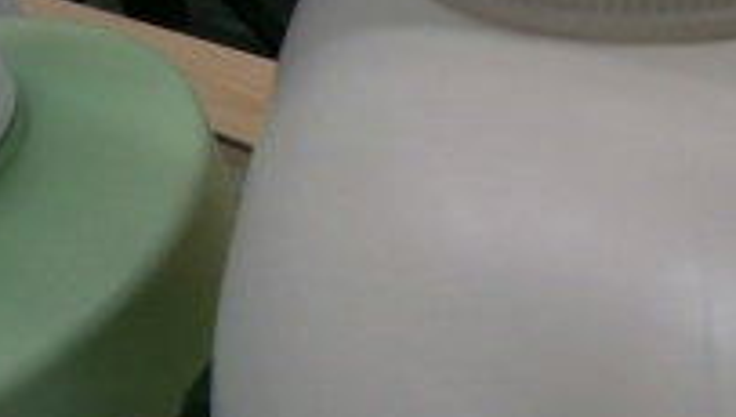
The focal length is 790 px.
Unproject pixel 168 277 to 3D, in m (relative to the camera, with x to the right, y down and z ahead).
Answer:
(-0.025, 0.009, 0.105)

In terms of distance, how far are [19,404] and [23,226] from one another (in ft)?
0.07

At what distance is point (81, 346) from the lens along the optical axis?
99 millimetres

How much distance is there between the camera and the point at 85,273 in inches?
3.98

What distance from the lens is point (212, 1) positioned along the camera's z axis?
166.2 centimetres

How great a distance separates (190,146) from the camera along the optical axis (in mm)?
114

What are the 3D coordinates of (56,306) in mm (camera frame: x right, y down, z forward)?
(-36, 12, 99)

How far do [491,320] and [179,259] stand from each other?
58 mm

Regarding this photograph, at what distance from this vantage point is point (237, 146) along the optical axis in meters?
0.43

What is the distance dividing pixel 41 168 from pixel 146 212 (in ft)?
0.05

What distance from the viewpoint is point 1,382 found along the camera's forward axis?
3.75 inches

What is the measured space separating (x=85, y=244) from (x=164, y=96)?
0.03 metres

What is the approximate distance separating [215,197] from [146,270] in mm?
17

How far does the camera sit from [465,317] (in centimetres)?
6.0

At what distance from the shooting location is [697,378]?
0.178 feet

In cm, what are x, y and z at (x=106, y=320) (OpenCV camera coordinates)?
(-3.1, 1.4, 10.0)

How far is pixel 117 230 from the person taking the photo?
105 mm

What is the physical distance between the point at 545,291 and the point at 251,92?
40.9 centimetres
